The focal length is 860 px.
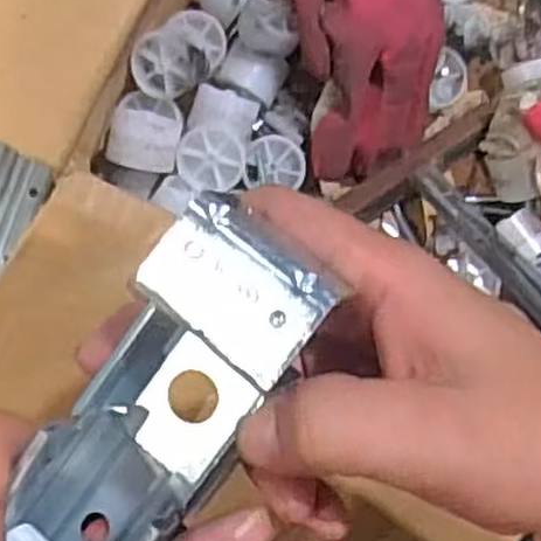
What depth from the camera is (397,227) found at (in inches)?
19.29

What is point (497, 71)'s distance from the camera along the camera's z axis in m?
0.50

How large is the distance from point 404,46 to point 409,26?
11 millimetres

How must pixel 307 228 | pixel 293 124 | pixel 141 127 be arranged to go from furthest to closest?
pixel 293 124, pixel 141 127, pixel 307 228

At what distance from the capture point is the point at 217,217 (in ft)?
0.71

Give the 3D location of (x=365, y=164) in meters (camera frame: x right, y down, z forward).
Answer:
(0.052, -0.058, 0.469)

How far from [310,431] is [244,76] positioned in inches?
11.60

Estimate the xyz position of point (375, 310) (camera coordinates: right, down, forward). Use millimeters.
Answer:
(28, 10, 227)

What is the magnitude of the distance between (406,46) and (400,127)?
0.05 m

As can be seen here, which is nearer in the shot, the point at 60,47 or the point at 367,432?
the point at 367,432

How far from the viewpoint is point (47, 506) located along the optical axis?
10.44 inches

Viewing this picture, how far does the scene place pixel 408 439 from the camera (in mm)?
202

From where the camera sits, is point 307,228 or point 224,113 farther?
point 224,113

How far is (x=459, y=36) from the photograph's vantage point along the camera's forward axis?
47.3 cm

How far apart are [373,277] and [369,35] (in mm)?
233

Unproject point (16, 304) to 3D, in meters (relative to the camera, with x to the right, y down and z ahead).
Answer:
(-0.111, 0.015, 0.383)

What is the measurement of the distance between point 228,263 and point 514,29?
1.082 ft

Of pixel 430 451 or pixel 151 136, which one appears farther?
pixel 151 136

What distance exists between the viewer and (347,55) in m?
0.43

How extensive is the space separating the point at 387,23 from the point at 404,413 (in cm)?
27.6

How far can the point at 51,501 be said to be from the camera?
266 millimetres

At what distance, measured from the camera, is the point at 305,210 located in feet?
0.78

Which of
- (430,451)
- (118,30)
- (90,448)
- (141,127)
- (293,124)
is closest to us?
(430,451)
